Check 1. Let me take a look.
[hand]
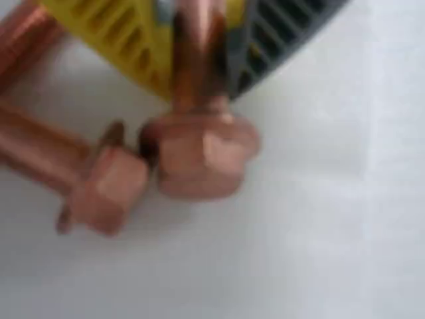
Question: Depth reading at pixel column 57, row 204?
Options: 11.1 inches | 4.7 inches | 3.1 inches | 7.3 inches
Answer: 4.7 inches

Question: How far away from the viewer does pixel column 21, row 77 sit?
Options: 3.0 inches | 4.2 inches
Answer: 4.2 inches

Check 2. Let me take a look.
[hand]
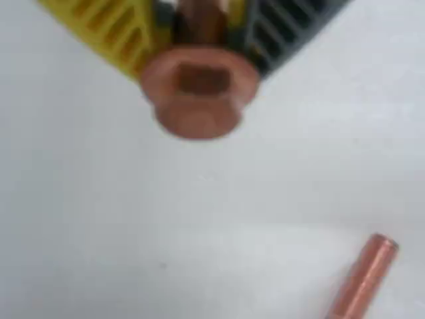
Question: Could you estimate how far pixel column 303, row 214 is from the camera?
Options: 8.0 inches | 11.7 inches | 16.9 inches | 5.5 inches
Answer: 8.0 inches

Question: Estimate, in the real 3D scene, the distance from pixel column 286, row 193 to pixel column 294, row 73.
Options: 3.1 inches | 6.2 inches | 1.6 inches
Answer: 3.1 inches

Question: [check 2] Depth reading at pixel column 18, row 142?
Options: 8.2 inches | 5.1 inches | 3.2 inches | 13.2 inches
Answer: 8.2 inches

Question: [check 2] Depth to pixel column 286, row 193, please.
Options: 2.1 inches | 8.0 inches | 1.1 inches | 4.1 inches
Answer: 8.0 inches

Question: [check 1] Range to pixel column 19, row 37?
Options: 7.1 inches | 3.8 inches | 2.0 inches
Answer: 3.8 inches

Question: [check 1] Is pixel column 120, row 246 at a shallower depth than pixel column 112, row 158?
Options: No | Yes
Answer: No

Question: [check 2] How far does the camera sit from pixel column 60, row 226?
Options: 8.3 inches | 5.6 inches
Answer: 8.3 inches

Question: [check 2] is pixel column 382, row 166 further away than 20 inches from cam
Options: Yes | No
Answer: No

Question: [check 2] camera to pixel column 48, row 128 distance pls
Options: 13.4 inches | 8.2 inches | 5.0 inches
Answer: 8.2 inches

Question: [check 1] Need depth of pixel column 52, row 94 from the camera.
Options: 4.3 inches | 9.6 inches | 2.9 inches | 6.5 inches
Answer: 4.3 inches

